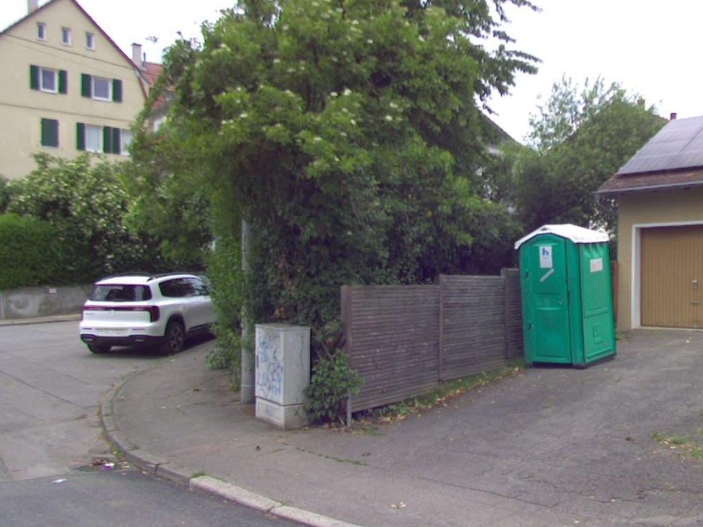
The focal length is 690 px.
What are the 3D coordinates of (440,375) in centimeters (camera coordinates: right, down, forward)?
(121, 148, 925)

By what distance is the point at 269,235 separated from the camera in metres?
8.36

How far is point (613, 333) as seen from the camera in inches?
422

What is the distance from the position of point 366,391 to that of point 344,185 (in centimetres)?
256

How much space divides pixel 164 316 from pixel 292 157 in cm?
906

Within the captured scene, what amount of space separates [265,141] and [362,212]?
1.44m

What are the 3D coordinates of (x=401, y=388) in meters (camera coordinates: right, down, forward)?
(0.63, 1.51, 8.60)

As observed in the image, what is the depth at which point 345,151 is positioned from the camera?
668 cm

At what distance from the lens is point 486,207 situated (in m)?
9.43

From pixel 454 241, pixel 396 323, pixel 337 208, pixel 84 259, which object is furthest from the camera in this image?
pixel 84 259

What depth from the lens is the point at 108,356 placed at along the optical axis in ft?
51.1

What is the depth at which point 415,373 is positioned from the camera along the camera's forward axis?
8784 mm

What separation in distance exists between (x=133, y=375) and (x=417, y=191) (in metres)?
6.77

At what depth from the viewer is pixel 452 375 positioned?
9515 mm

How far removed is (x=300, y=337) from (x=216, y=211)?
4.48 m

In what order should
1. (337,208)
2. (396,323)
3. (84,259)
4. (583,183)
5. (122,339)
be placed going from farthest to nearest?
(84,259) → (583,183) → (122,339) → (396,323) → (337,208)

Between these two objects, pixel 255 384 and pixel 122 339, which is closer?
pixel 255 384

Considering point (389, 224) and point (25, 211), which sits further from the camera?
point (25, 211)

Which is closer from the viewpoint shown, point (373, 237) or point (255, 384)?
point (373, 237)

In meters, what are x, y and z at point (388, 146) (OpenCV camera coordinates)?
(0.42, -1.23, 7.54)

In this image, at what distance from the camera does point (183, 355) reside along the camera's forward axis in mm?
15205

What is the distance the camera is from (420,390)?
8.93 metres

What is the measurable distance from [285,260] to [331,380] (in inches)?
64.1
